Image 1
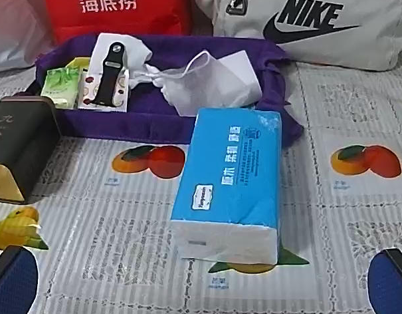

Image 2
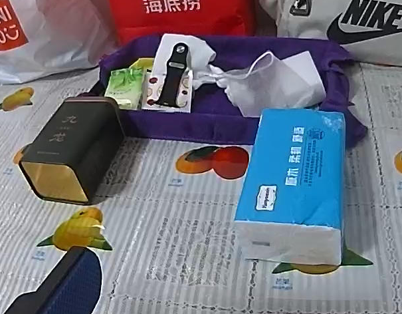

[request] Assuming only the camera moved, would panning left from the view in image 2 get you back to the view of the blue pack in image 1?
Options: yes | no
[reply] no
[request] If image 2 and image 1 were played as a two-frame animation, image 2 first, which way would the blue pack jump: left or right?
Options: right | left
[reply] left
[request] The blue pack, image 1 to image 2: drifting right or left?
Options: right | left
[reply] right
